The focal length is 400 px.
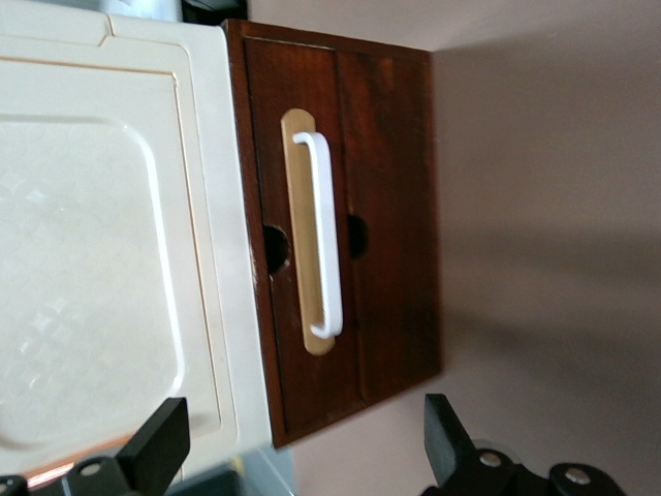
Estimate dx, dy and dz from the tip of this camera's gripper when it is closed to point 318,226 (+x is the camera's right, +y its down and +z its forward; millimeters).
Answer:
(1, -73, 147)

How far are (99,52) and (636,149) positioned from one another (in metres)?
0.348

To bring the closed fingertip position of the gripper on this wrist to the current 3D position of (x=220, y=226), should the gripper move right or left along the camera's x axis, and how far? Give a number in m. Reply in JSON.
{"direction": "left", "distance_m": 0.073}

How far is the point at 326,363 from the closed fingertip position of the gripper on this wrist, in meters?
0.207

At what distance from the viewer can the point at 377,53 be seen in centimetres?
35.3

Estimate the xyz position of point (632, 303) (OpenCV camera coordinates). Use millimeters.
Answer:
(207, 34, 275)

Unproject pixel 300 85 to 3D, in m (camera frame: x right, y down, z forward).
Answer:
(-0.027, -0.134, 0.319)

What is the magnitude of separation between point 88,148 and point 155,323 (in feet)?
0.409

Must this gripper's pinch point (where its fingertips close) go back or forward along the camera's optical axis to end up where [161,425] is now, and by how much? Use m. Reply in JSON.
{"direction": "back", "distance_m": 0.039}

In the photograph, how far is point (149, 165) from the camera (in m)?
0.271

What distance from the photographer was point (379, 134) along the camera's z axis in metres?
0.364

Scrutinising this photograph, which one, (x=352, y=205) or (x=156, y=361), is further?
(x=352, y=205)

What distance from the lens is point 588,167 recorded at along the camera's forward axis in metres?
0.284

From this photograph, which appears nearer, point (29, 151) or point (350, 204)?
point (29, 151)

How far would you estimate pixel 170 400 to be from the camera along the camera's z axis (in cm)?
14.2

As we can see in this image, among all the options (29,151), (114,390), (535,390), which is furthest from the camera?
(535,390)

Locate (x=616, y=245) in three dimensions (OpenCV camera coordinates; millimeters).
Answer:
(197, -6, 277)

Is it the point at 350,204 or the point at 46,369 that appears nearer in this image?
the point at 46,369

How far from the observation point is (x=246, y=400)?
0.329m

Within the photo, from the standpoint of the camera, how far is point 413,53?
1.227 ft

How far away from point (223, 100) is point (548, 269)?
0.284m

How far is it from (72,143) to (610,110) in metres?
0.349

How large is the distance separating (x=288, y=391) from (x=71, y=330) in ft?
0.571

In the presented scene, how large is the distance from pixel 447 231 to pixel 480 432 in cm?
21.2

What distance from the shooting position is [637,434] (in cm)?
28.7

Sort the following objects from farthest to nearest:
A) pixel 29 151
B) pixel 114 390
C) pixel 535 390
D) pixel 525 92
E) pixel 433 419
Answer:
pixel 535 390, pixel 525 92, pixel 114 390, pixel 29 151, pixel 433 419

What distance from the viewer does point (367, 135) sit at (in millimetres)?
357
